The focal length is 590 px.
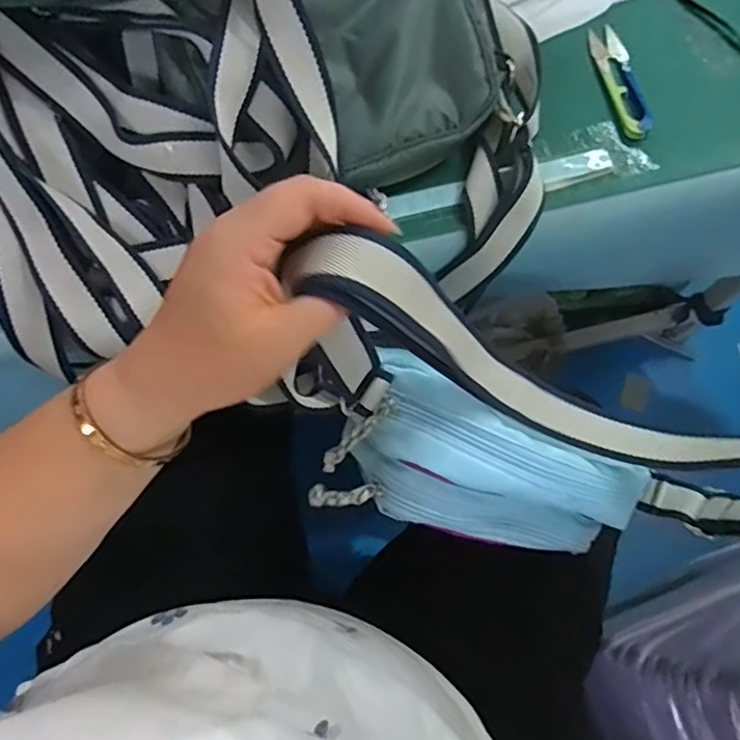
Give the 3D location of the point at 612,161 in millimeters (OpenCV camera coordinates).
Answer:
(190, -163, 455)

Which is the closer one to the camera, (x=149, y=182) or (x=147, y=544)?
(x=149, y=182)

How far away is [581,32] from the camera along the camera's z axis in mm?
502

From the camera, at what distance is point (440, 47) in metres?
0.416

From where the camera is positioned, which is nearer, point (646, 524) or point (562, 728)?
point (562, 728)

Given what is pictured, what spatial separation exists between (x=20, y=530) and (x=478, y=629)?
1.306 feet

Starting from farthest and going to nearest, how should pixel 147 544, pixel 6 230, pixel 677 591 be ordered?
pixel 677 591 → pixel 147 544 → pixel 6 230

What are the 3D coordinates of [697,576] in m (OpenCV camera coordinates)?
(0.531, 0.334, 0.951)

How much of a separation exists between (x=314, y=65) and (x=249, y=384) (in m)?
0.226

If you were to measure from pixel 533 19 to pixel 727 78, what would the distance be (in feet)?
0.554

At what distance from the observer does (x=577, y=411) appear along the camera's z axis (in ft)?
1.282

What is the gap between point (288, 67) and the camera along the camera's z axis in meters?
0.364

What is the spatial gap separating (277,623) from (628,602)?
755mm

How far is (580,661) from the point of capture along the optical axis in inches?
20.13

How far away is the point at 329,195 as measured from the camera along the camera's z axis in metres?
0.247

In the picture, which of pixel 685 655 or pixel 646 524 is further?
pixel 646 524

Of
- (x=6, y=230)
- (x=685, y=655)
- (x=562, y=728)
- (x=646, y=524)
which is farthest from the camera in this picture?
(x=646, y=524)

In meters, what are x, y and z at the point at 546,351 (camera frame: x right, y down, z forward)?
(0.316, -0.034, 1.054)

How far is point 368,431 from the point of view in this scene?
1.259ft

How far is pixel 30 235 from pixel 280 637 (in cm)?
31.0

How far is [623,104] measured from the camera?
1.549ft

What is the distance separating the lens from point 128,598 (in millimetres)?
572

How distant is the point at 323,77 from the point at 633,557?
99.3 cm
